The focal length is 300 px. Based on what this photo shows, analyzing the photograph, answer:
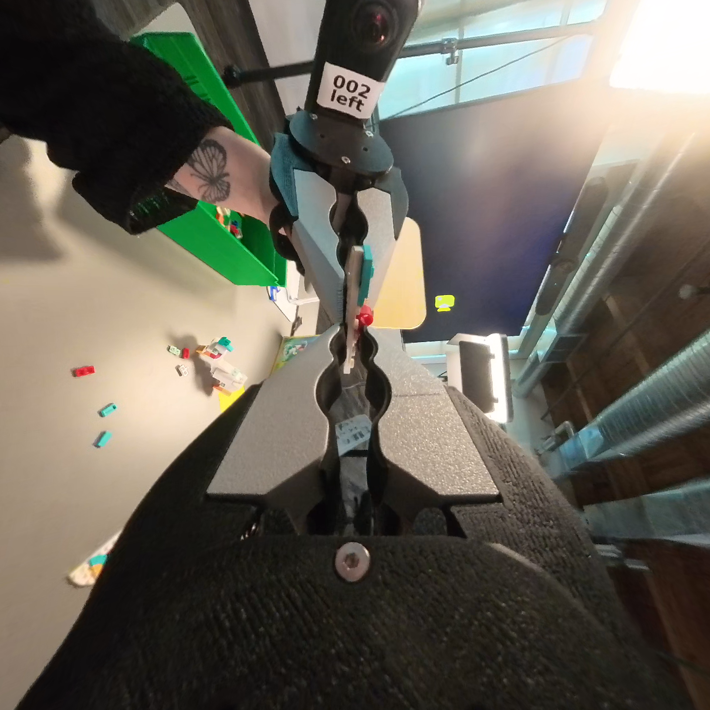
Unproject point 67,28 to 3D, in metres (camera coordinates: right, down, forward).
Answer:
(-0.193, -0.220, 0.200)

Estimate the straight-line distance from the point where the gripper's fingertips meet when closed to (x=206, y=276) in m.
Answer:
0.455

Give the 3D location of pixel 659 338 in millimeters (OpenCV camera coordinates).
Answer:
(2889, -160, 2829)

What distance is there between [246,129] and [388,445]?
1.892 ft

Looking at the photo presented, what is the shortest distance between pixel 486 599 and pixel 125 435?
42.9cm

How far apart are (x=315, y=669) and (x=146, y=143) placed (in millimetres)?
317

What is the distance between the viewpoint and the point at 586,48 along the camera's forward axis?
2.189 m

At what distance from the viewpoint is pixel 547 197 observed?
1532 millimetres

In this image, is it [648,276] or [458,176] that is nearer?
[458,176]

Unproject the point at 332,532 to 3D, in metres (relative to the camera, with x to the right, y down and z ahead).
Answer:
(-0.211, 1.645, 2.759)

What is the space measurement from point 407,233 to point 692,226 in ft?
10.169

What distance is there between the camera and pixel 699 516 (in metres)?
2.048

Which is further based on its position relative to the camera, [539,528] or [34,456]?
[34,456]

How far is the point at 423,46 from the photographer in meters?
0.734

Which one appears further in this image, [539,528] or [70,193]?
[70,193]

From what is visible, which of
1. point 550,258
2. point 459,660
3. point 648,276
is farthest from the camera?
point 648,276

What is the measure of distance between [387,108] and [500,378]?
2.788m

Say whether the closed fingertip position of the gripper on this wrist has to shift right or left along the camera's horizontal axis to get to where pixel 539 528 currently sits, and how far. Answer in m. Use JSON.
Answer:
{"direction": "right", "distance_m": 0.036}

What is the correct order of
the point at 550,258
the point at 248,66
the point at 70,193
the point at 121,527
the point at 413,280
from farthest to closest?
the point at 248,66, the point at 550,258, the point at 413,280, the point at 121,527, the point at 70,193

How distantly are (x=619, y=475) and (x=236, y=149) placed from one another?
187.63 inches

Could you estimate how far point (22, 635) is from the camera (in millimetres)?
252

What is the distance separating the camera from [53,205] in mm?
297

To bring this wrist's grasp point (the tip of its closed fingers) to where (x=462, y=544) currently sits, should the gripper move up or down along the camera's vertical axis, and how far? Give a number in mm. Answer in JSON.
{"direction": "down", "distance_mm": 47}

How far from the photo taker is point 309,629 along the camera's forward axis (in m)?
0.043

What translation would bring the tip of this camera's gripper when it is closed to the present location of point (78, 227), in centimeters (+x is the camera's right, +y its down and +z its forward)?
(-29.4, -12.2, 16.4)

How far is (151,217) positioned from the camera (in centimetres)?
28.9

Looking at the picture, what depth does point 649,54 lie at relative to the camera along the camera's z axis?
654mm
